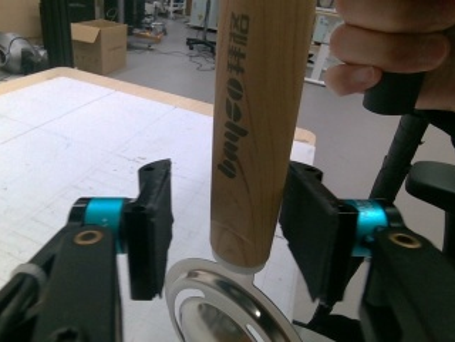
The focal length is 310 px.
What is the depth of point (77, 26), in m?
2.429
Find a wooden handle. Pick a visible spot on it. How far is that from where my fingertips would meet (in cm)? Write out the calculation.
Where the fingertips would meet: at (224, 191), depth ~ 11.4 cm
Wooden handle: at (265, 27), depth ~ 6.9 cm
Ahead = object depth - fingertip depth = 6.9 - 11.4 = -4.5 cm
Right of the fingertips ~ 0.5 cm
Down from the fingertips ~ -3.9 cm
Total distance = sqrt(ahead**2 + right**2 + down**2) = sqrt((-4.5)**2 + 0.5**2 + (-3.9)**2) = 6.0 cm
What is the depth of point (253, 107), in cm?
7.7
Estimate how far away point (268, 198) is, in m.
0.089
